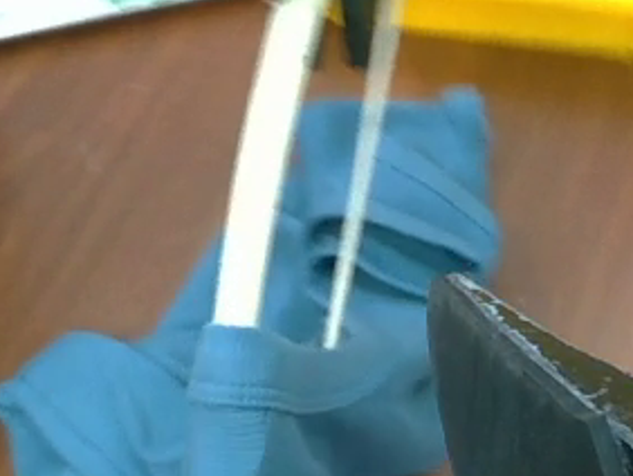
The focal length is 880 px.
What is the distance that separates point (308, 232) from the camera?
455 millimetres

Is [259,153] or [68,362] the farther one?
[68,362]

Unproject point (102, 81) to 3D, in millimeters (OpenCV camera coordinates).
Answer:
(-140, -102, 556)

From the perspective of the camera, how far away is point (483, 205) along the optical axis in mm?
454

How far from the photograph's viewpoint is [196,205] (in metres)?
0.509

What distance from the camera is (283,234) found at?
0.472 metres

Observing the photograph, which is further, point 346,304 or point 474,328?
point 346,304

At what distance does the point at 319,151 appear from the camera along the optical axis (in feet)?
1.571

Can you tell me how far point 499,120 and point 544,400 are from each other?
1.423 ft

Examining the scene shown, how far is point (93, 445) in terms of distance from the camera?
1.391 feet

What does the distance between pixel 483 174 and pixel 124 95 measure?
0.230 metres

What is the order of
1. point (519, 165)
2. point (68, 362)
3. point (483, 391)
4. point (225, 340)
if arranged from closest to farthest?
point (483, 391) → point (225, 340) → point (68, 362) → point (519, 165)

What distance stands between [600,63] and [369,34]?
11.69 inches

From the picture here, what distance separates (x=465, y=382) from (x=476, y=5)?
41.1 cm

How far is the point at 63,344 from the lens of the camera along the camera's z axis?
1.479ft

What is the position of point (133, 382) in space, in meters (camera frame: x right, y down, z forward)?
(-0.090, 0.070, 0.433)

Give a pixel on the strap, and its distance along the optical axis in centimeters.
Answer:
(263, 429), 21.9 centimeters

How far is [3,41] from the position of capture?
0.579m
